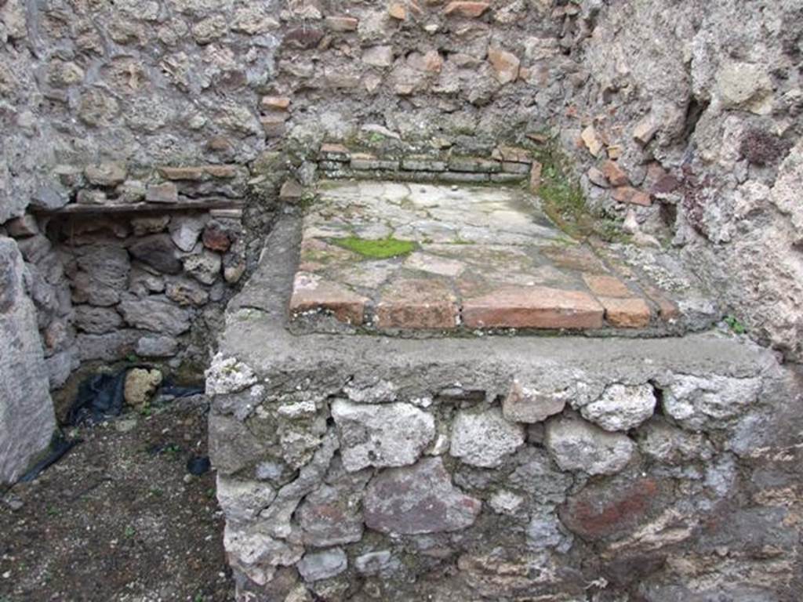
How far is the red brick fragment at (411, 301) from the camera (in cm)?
160.9
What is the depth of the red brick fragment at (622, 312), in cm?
165.9
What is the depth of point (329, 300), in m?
1.606
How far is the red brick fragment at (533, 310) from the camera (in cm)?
163.7
